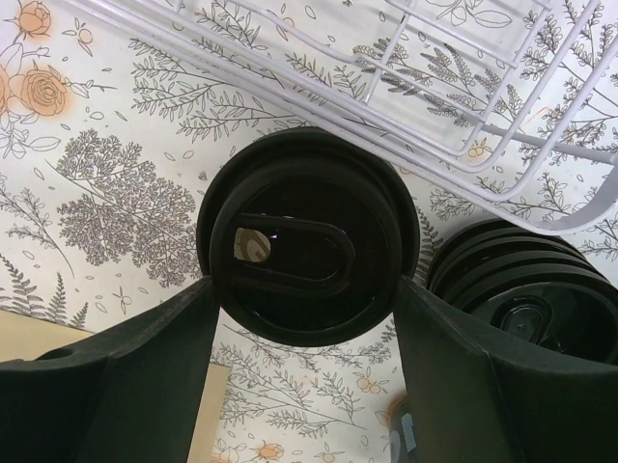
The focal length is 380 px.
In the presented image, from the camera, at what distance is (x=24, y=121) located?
0.233 metres

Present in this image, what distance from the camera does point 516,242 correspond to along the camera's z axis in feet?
0.631

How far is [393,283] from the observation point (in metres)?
0.143

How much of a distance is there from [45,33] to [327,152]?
0.657 feet

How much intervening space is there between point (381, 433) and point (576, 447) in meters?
0.274

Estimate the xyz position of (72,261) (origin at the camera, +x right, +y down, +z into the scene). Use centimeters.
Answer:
(-16.4, 1.8, 26.0)

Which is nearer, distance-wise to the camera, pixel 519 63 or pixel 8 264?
pixel 519 63

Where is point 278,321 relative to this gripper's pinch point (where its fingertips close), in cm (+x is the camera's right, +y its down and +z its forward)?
(-1.1, 1.5, 0.4)

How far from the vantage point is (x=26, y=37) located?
21.9cm

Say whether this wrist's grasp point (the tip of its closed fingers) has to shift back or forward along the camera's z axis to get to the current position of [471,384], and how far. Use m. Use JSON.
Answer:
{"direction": "back", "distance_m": 0.072}

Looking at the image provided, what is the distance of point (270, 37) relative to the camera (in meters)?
0.214

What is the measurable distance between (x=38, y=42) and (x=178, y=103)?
0.087 meters

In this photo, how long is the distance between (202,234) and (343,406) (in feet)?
0.665

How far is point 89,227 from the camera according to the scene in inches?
9.94

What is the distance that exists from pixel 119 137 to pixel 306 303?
0.170 metres

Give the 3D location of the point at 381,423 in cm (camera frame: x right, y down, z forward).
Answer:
(5.6, 14.6, 29.2)

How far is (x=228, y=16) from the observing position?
0.212 metres

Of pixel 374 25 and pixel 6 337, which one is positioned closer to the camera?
pixel 374 25

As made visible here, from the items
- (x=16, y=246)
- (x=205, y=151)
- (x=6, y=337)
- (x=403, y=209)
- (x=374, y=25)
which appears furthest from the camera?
(x=6, y=337)

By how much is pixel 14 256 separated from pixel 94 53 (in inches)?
5.92

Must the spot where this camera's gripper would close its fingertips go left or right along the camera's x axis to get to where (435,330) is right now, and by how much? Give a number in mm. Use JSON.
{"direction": "right", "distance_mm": 34}

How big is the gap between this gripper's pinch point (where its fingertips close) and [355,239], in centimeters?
2.7

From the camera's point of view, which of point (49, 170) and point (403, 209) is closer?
point (403, 209)

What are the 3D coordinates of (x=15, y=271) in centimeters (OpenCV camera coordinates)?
(-20.7, 2.5, 26.4)

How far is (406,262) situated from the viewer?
14.9 centimetres

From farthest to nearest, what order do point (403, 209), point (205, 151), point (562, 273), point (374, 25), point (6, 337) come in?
1. point (6, 337)
2. point (205, 151)
3. point (374, 25)
4. point (562, 273)
5. point (403, 209)

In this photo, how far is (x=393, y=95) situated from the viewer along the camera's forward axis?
221mm
